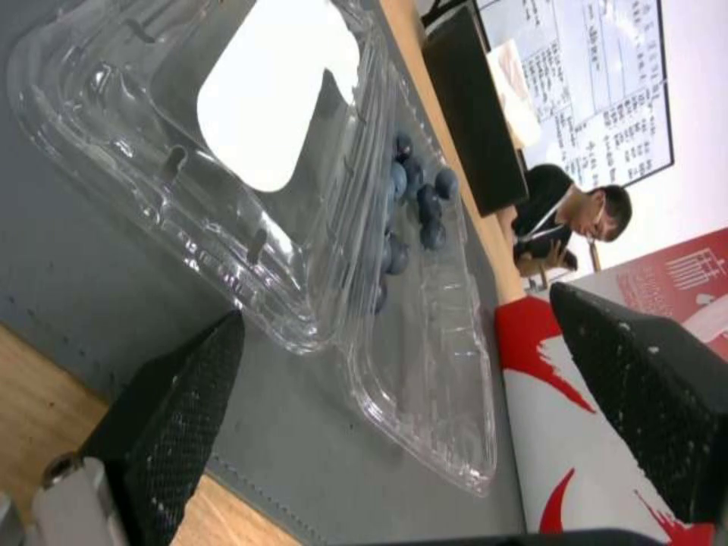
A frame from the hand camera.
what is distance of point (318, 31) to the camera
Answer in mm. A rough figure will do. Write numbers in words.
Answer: one hundred fifty-nine millimetres
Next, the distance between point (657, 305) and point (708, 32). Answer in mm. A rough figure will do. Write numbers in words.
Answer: two thousand five hundred forty-seven millimetres
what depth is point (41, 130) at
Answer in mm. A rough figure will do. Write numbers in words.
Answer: eighty-four millimetres
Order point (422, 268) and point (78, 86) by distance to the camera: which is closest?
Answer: point (78, 86)
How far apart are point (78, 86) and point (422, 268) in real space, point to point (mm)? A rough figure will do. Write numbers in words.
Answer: two hundred seventeen millimetres
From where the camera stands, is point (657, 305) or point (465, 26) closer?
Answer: point (657, 305)
